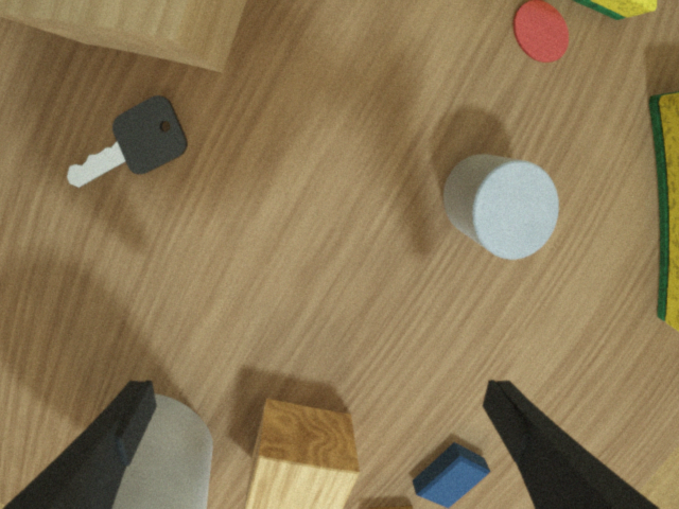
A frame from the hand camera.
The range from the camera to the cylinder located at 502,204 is 5 inches.
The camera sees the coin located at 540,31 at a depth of 5 inches.
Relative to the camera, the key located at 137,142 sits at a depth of 5 inches.
